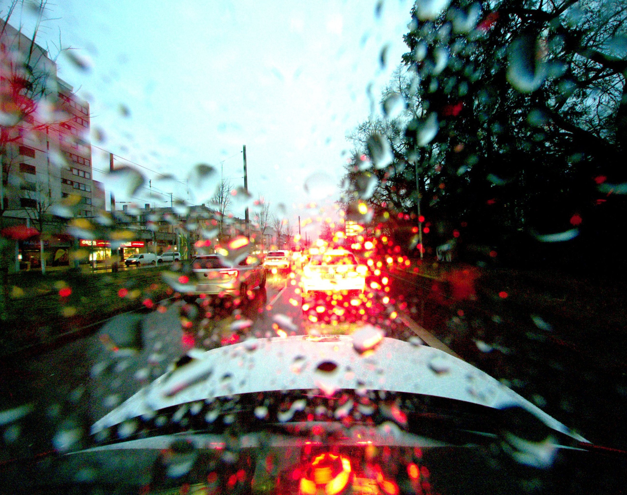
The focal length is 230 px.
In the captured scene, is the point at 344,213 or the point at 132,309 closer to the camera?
the point at 132,309

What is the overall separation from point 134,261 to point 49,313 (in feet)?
133

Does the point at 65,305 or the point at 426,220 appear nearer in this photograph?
the point at 65,305

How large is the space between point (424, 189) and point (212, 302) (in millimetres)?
13371

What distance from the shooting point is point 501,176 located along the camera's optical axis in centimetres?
679

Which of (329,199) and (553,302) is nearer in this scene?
(553,302)

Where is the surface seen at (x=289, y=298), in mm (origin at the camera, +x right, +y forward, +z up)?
(-733, 6133, -1340)

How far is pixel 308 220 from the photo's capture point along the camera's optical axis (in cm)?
629

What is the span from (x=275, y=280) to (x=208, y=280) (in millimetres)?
9605

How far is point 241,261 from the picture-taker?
22.1ft

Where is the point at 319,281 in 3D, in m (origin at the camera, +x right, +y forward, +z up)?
(0.05, 6.20, -0.92)

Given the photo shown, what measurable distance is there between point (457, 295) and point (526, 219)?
116 inches

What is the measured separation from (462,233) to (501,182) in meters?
3.18

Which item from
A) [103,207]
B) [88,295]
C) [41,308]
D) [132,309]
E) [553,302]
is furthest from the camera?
[103,207]

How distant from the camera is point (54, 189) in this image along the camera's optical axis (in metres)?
41.8

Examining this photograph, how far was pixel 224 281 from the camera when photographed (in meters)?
6.31

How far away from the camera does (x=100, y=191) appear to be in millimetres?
61878

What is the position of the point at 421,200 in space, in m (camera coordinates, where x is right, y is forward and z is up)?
(6.36, 14.45, 2.77)

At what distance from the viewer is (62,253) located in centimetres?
3343

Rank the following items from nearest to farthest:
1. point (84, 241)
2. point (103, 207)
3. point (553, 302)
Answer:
point (553, 302) → point (84, 241) → point (103, 207)

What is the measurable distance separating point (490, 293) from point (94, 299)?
11.5m

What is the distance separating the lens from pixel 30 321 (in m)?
4.74

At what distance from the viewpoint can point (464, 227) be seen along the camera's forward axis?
8.95 meters
